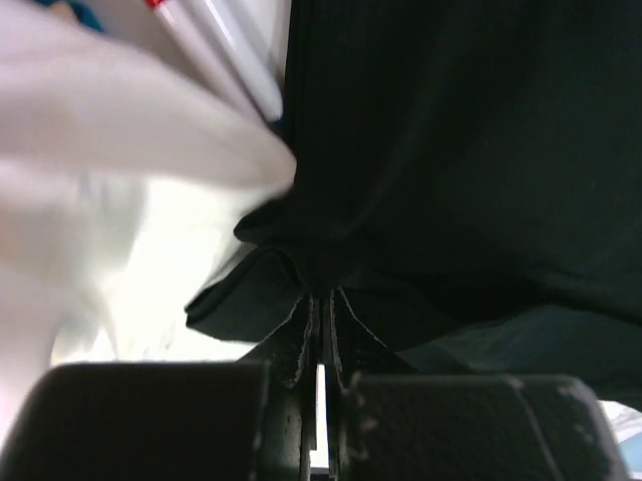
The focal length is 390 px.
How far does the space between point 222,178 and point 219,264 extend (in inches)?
1.91

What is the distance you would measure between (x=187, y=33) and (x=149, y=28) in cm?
1.2

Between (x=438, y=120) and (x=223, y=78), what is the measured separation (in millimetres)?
85

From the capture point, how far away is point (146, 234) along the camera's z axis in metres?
0.121

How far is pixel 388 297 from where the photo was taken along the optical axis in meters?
0.224

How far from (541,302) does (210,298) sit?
0.207 m

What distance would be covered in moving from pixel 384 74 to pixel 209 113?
0.218 ft

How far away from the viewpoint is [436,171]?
17.2cm

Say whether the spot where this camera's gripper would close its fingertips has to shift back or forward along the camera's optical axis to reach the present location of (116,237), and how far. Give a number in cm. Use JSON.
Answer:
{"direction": "back", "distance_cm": 3.8}

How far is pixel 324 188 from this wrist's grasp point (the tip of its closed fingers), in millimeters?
46

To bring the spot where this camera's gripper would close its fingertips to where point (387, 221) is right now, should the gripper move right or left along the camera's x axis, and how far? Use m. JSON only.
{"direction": "right", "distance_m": 0.030}

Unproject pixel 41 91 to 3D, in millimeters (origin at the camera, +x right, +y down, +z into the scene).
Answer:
(-67, -35, 91)

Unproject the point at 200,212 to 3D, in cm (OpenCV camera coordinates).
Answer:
(-4.2, -1.0, 13.1)

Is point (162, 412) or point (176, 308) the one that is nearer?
point (162, 412)

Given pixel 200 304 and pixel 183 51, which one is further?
pixel 200 304

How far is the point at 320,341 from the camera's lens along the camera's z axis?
0.319ft

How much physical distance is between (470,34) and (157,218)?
0.409ft

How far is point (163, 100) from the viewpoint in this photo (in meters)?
0.111

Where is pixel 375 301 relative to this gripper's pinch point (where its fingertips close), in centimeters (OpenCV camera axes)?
(2.9, 1.5, 7.4)

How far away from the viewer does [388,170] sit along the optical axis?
0.167m

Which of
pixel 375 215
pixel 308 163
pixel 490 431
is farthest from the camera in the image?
pixel 375 215

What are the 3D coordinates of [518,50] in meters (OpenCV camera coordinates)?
(0.071, -0.071, 0.144)

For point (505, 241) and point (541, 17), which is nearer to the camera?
point (541, 17)

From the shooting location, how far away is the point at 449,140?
0.540ft

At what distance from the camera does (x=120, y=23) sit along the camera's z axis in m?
0.122

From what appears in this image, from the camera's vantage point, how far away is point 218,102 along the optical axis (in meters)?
0.125

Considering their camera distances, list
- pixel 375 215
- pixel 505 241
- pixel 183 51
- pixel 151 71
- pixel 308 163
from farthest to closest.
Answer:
pixel 505 241
pixel 375 215
pixel 308 163
pixel 183 51
pixel 151 71
